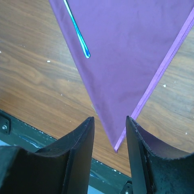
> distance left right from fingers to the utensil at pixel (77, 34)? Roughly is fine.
7 cm left.
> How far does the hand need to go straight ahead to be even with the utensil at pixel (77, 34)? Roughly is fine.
24 cm.
